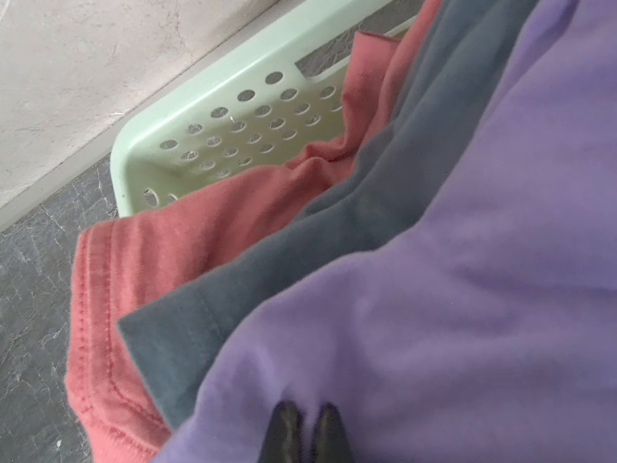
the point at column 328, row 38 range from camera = 16.5 cm
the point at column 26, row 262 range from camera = 32.1 cm
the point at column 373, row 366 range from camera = 9.3 cm
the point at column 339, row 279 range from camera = 10.1 cm
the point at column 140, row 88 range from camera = 30.7 cm
